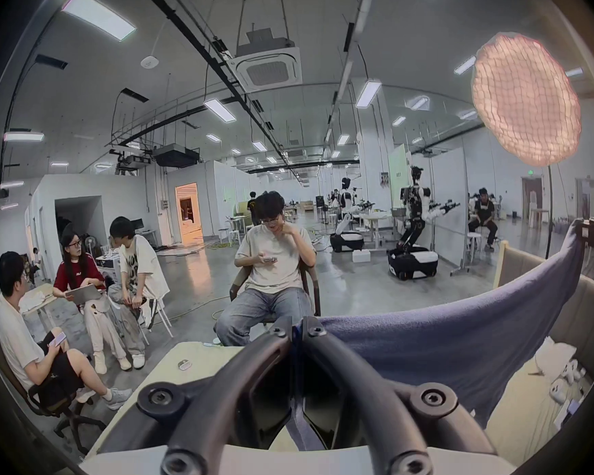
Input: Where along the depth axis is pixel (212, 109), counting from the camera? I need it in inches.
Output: Maybe 130 inches.
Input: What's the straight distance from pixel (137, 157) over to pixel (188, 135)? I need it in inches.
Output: The distance is about 81 inches.
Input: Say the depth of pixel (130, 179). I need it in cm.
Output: That's 503 centimetres.
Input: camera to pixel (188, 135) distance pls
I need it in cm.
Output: Approximately 569 centimetres.
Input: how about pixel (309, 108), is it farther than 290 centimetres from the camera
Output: yes
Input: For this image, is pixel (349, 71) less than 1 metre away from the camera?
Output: no
